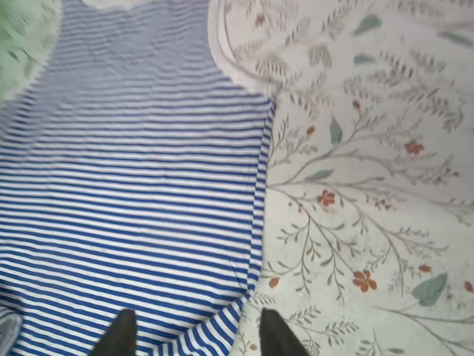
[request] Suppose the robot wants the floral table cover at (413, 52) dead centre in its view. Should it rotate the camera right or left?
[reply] right
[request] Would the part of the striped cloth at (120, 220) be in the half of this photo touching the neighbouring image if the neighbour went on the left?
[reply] yes
